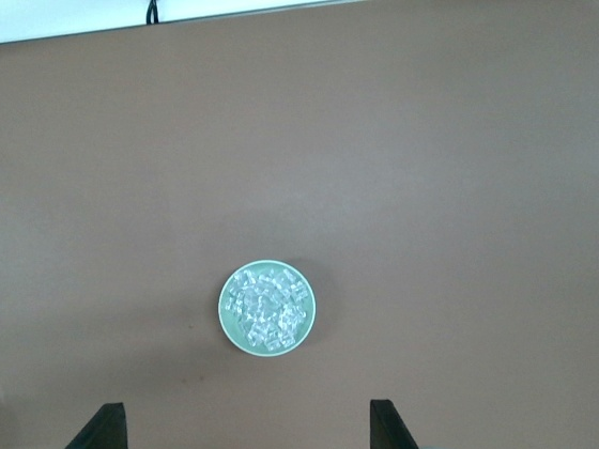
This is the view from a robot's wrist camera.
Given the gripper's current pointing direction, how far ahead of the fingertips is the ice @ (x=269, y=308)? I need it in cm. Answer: ~42.1 cm
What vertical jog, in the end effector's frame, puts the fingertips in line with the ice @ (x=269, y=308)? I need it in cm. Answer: down: 6.1 cm
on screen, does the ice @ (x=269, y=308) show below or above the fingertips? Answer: above
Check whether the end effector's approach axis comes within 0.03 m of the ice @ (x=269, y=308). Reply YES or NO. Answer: NO
